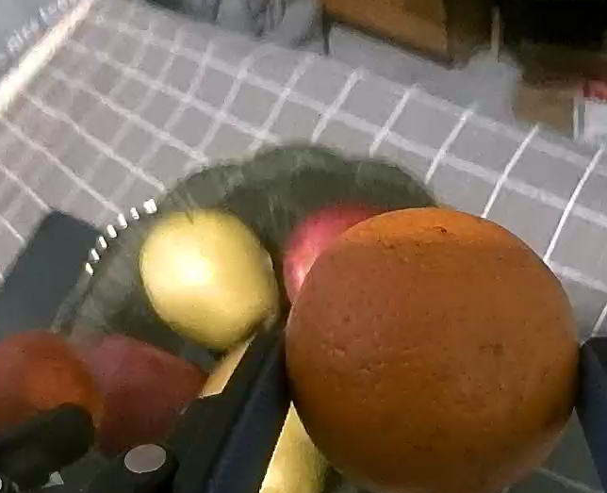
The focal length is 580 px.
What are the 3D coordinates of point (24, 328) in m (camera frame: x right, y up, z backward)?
(-0.194, -0.058, -0.366)

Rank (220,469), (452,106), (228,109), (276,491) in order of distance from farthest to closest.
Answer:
(228,109), (452,106), (276,491), (220,469)

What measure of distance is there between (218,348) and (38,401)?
14.3cm

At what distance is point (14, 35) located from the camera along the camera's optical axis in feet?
1.638

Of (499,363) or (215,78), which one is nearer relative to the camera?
(499,363)

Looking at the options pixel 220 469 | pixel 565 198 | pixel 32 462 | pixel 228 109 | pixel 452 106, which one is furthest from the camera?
pixel 228 109

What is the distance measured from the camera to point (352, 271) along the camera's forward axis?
107mm

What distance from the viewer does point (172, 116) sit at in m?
0.423

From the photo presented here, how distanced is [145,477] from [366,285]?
0.051m

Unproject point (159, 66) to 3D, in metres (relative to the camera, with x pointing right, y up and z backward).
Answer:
(-0.121, 0.141, -0.446)

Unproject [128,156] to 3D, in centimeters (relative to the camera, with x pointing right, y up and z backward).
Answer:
(-13.4, 6.5, -42.4)

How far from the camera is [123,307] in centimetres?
31.8

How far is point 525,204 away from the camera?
0.293 meters

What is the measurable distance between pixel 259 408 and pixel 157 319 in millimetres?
227

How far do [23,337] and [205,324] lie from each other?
125 millimetres

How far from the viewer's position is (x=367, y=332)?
0.101 meters

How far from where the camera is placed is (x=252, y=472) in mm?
91

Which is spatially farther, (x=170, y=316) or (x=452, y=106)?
(x=452, y=106)

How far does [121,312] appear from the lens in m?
0.318

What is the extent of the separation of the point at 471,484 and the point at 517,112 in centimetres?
59.1

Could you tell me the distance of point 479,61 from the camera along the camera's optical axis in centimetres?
83.8

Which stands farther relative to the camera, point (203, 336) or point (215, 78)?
point (215, 78)

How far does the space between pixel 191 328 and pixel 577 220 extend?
0.681 feet
